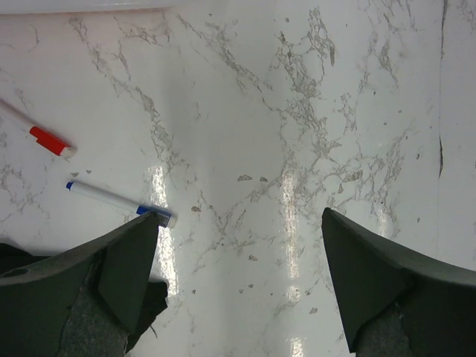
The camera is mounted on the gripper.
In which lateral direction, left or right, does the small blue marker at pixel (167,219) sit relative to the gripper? Left
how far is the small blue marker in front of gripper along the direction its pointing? 0.079 m
